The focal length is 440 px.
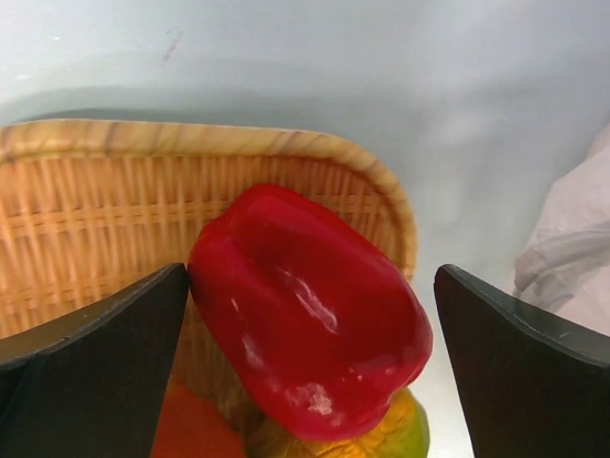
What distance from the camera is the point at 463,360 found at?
12.3cm

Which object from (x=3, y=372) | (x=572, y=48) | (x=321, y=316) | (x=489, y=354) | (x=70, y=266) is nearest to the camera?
(x=3, y=372)

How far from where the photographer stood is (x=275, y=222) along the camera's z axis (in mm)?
143

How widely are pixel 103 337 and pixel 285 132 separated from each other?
0.315ft

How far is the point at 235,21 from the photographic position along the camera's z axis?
161 millimetres

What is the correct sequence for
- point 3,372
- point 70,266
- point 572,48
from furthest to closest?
point 572,48 → point 70,266 → point 3,372

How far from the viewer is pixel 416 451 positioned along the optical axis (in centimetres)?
17.7

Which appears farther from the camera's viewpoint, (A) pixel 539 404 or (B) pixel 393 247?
(B) pixel 393 247

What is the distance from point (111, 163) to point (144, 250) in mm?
39

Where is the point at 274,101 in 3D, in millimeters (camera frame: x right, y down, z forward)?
(-13, -52, 177)

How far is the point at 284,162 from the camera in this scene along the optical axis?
168mm

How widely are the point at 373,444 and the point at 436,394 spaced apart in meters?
0.123

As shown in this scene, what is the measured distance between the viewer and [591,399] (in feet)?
0.216

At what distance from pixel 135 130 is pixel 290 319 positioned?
3.18 inches

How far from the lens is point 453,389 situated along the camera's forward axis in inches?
11.05

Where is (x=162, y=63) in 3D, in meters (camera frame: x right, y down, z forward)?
(-0.053, -0.061, 0.160)

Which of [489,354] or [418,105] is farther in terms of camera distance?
[418,105]

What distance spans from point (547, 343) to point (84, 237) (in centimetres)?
15.5

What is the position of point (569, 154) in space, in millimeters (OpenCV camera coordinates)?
(141, -40, 230)

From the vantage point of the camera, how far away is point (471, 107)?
20.3cm

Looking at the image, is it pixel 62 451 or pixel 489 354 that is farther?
pixel 489 354

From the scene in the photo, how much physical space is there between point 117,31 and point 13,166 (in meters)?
0.058

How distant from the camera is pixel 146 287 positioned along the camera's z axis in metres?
0.118
